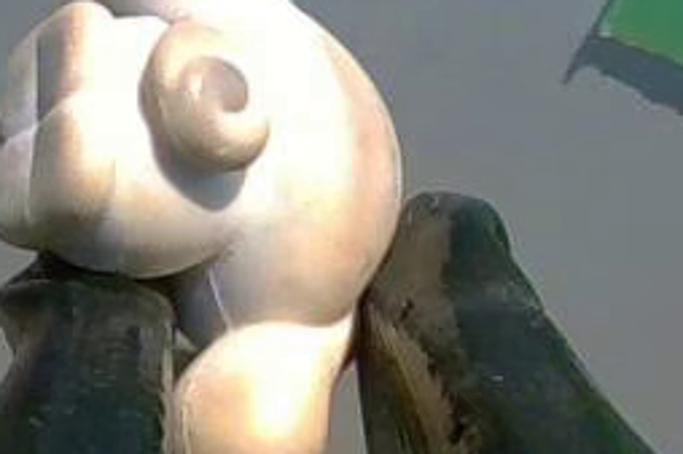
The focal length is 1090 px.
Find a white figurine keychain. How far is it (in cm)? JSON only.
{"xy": [194, 141], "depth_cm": 8.1}
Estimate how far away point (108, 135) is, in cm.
8.1
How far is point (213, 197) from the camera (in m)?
0.08
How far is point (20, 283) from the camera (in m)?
0.09
